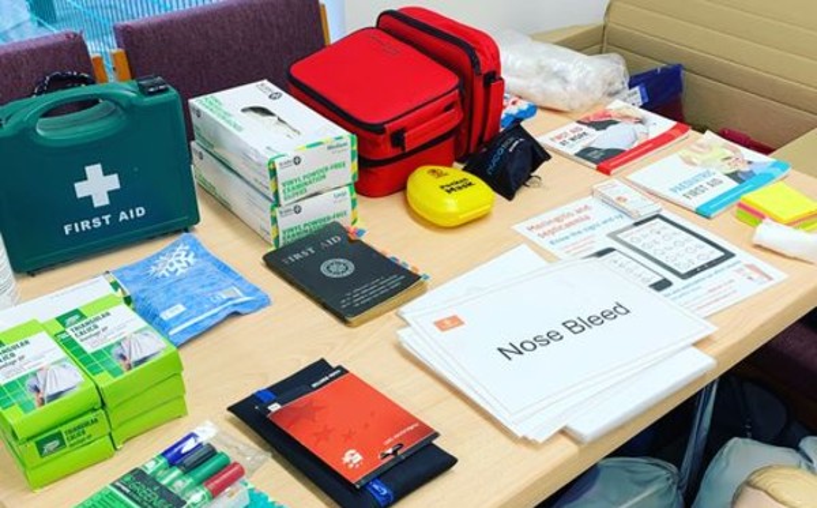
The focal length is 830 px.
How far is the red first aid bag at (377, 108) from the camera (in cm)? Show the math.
Endpoints: (353, 31), (444, 165)
True span: about 25.1 cm
Span in the image = sqrt((444 - 353)^2 + (165 - 31)^2) = 162 px
Depth = focal length * true span / span in the image = 830 * 25.1 / 162 = 128.6 cm
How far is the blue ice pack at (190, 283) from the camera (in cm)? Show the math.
Endpoints: (111, 272), (270, 302)
True span: about 20.6 cm
Span in the image = sqrt((270 - 111)^2 + (302 - 272)^2) = 162 px
Depth = focal length * true span / span in the image = 830 * 20.6 / 162 = 105.5 cm
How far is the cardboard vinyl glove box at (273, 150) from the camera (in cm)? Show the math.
Endpoints: (198, 96), (341, 186)
True span: about 23.4 cm
Span in the image = sqrt((341 - 198)^2 + (186 - 96)^2) = 169 px
Depth = focal length * true span / span in the image = 830 * 23.4 / 169 = 114.9 cm
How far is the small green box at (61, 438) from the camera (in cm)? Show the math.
Endpoints: (10, 449), (109, 430)
True span: about 9.7 cm
Span in the image = sqrt((109 - 10)^2 + (449 - 430)^2) = 101 px
Depth = focal length * true span / span in the image = 830 * 9.7 / 101 = 79.7 cm
